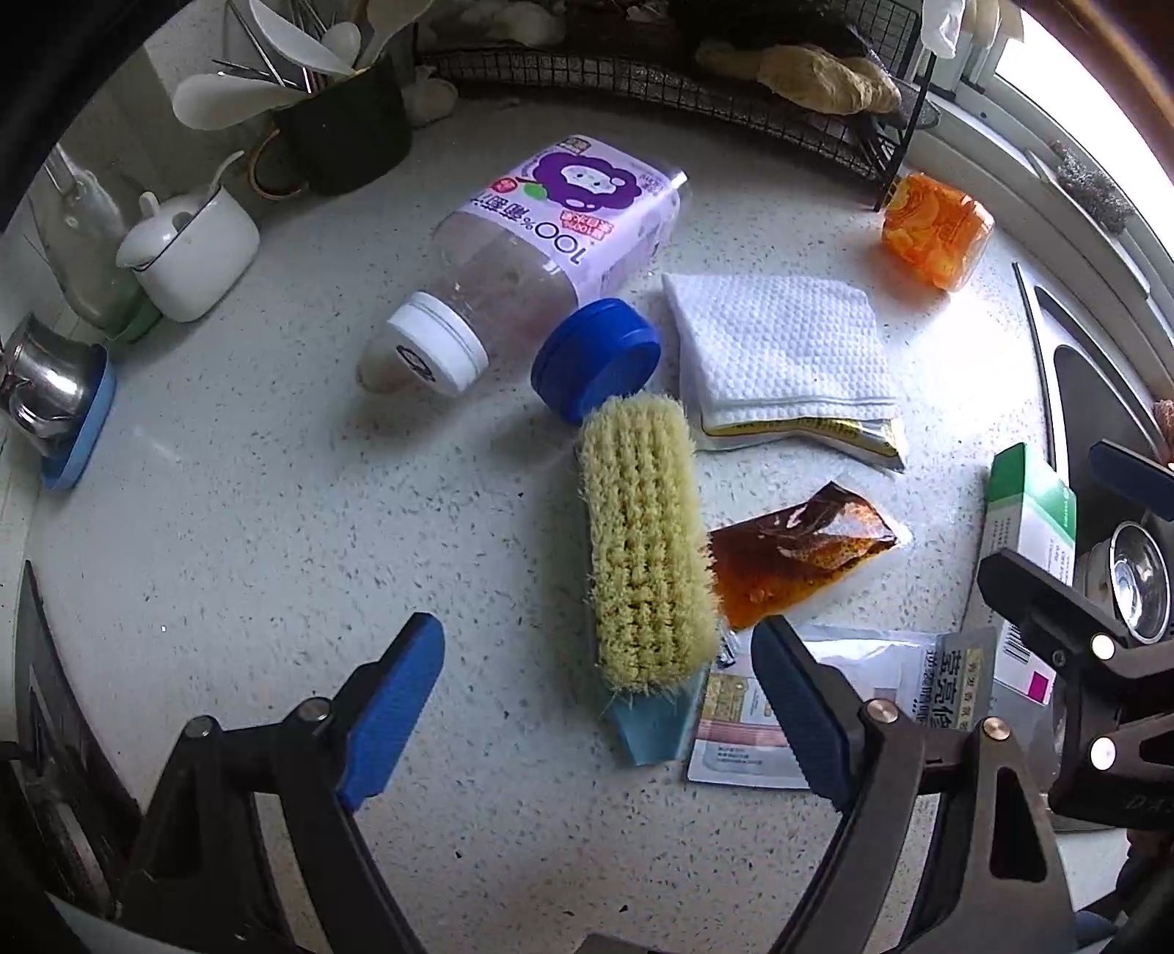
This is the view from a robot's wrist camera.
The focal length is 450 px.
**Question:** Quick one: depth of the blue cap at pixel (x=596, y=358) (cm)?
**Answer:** It's about 13.0 cm away.

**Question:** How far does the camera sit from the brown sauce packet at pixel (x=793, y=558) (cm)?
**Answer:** Depth: 13.7 cm.

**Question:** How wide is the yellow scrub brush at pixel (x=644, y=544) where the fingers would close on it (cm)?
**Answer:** 3.4 cm or so.

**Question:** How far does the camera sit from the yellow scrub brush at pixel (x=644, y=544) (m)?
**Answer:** Looks like 0.124 m.

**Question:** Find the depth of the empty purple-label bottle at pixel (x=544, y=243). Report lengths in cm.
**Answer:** It's 12.9 cm away.

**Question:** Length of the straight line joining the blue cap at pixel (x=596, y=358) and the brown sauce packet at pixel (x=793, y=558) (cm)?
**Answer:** Somewhere around 9.0 cm.

